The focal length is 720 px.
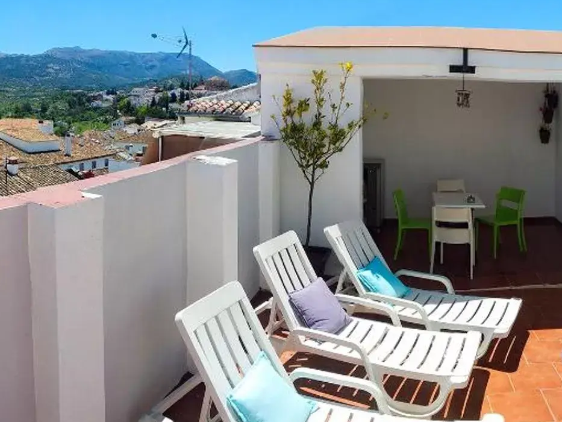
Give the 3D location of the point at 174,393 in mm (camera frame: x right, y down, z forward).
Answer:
(-607, 1129, 4787)

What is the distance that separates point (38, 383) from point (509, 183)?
9324 millimetres

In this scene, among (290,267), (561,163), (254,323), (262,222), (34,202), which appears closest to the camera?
(34,202)

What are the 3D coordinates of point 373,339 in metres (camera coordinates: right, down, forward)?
(0.67, 0.91, 5.14)

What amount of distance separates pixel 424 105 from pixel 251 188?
541cm

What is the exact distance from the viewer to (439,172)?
1167 centimetres

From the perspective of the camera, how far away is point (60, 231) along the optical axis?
3468mm

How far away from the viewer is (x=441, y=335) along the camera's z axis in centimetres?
514

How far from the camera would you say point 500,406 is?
4682mm

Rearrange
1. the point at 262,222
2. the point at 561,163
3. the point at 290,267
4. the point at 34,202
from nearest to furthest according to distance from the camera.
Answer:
the point at 34,202 → the point at 290,267 → the point at 262,222 → the point at 561,163

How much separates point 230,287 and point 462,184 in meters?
7.15

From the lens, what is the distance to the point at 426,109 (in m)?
11.5

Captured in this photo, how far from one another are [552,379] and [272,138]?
399 cm

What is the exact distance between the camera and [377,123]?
11.6m

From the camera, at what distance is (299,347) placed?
16.7 ft

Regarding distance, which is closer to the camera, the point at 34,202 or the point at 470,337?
the point at 34,202

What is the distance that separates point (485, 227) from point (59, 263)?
8.58 metres

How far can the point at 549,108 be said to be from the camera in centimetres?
1097

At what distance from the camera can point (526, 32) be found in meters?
9.25

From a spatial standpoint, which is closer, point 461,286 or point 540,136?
point 461,286

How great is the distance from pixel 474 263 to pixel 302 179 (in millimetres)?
2543

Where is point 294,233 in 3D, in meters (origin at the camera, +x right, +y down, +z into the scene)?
(0.14, 0.18, 6.04)

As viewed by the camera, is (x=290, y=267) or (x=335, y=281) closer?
(x=290, y=267)
